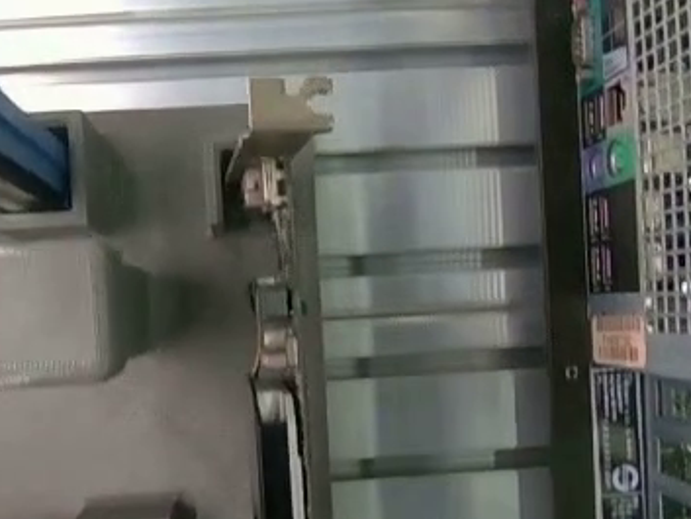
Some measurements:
Query: I want to know how far the spot at [560, 230] is from the spot at [341, 141].
a) 1 inch
b) 6 inches
c) 2 inches
d) 3 inches
Result: d
Query: What is the distance between the camera and the spot at [67, 200]?
a) 10 inches
b) 21 inches
Result: a
Query: What's the range from the camera to the spot at [341, 141]?
a) 12 inches
b) 7 inches
Result: a
Query: How much distance separates the camera from the spot at [136, 149]?
a) 11 inches
b) 8 inches
Result: a
Query: Estimate how far the spot at [605, 235] lies from the spot at [40, 51] in the physical scene.
a) 9 inches
b) 16 inches
Result: a
Query: From the spot at [67, 200], how far is the spot at [136, 149]? Round it.
Result: 2 inches.
